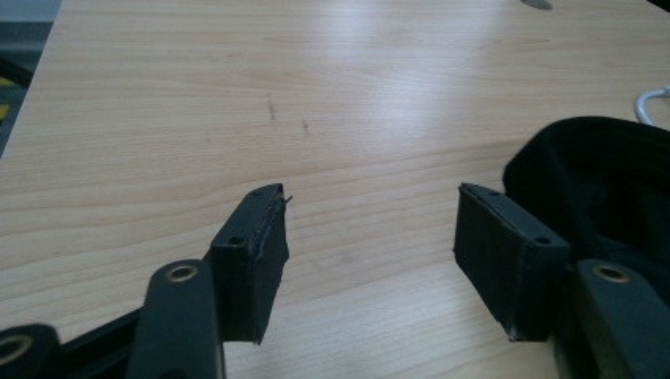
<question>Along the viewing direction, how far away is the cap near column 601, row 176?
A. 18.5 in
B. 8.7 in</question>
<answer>B</answer>
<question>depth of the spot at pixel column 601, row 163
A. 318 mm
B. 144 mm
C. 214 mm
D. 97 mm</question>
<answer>C</answer>
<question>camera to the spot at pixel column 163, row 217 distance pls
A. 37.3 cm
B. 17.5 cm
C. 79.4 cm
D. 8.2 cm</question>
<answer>B</answer>
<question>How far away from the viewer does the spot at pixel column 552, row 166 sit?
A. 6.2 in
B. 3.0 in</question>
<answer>A</answer>
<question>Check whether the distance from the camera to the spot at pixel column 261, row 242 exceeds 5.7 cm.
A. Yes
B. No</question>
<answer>A</answer>
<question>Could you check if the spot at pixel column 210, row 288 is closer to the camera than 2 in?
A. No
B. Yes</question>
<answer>A</answer>
